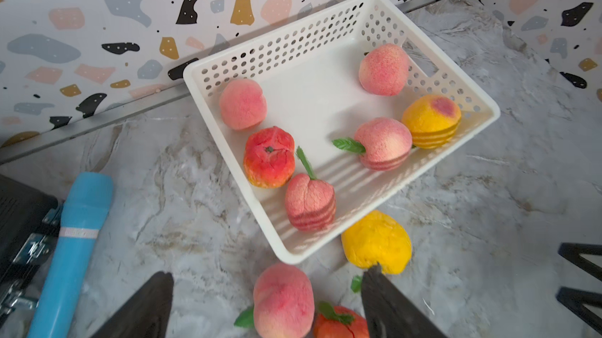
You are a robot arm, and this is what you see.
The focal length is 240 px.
Q: In the wrist camera image, does the blue cylinder need to be moved right or left to be at the white basket @ [303, 60]?
[1] right
[2] left
A: 1
Q: To end up at the speckled pink peach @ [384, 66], should the blue cylinder be nudged left or right?
[1] left
[2] right
A: 2
Q: To land on the blue cylinder, should the speckled pink peach move up or down on screen?
[1] down
[2] up
A: 1
Q: If the blue cylinder is the reference, is the white basket @ [303, 60] farther from the camera or closer?
[1] closer
[2] farther
A: 2
